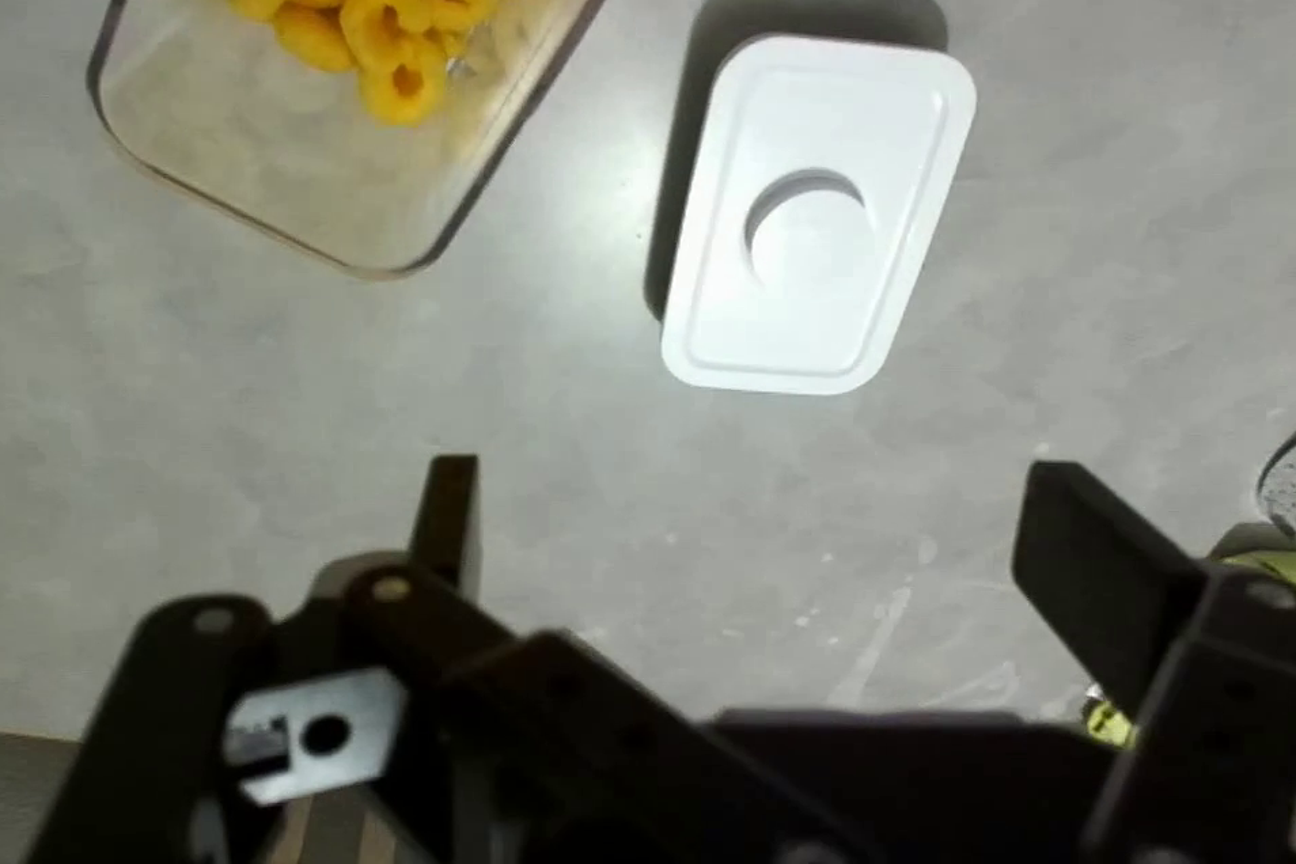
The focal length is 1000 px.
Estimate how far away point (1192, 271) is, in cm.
47.8
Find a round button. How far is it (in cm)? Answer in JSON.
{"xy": [808, 227], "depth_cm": 41.4}
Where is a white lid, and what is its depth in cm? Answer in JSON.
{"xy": [838, 118], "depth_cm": 39.8}
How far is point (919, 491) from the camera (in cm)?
55.0
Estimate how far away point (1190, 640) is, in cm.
10.0
